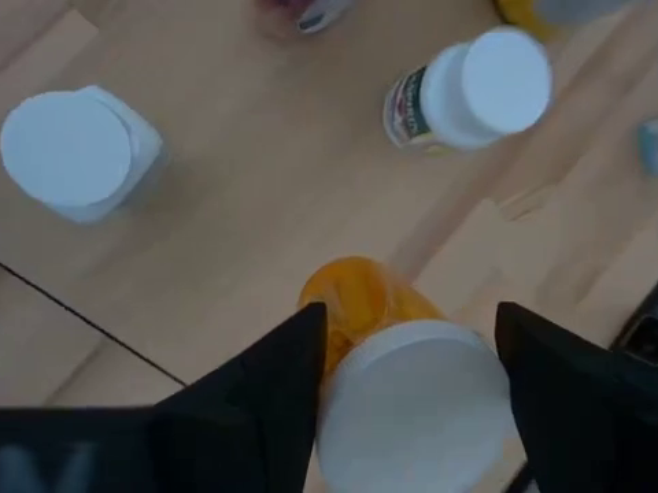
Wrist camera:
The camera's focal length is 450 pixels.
Which is closer: pixel (539, 140), pixel (258, 103)?
Answer:
Pixel (258, 103) is the nearer one.
Distance of pixel (377, 119) from camera < 60 cm?
Answer:
yes
How much farther than pixel (77, 277) is pixel (428, 258) from the camera in cm? No need to be exact.
Answer:
9 cm, approximately.
Tell me how far into the scene pixel (505, 122) sits, measured from the camera. Give it in cm. No need to be exact.
Answer:
It's roughly 18 cm from the lens.
If you measured straight from pixel (505, 122) to pixel (377, 119) with a ruler, what would you get in cm? No need to be exact.
Answer:
It's about 10 cm.
